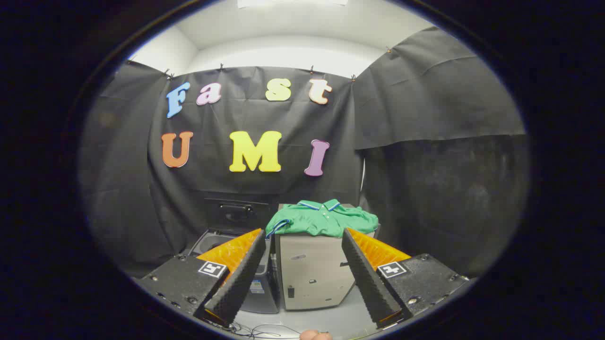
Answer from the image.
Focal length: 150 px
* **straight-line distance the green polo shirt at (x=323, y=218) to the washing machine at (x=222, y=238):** 57.6 cm
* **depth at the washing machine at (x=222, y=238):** 66.0 cm
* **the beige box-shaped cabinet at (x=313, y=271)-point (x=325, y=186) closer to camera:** the beige box-shaped cabinet at (x=313, y=271)
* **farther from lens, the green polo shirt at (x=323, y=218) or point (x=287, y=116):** point (x=287, y=116)
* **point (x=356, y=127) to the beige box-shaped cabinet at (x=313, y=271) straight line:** 117.8 cm
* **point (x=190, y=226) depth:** 90.5 cm
